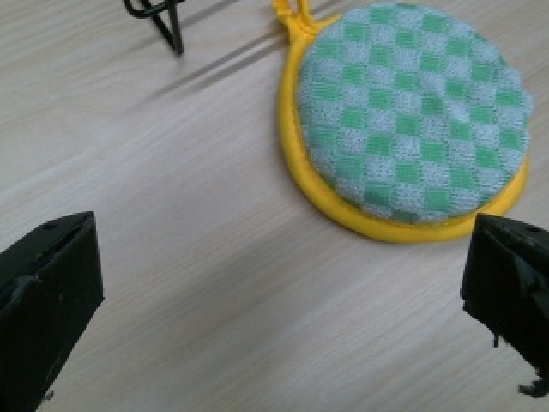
Does the gap between the lens and the spot at column 201, row 234 exceed 70 mm? True or false?
true
I'm wondering how far the pot holder at pixel column 409, row 121 is from the spot at column 155, row 366.
Best guess: 151 mm.
I need the actual distance from the spot at column 90, row 266 to the spot at column 529, row 296, not the on-screen one.
Approximately 92 mm.
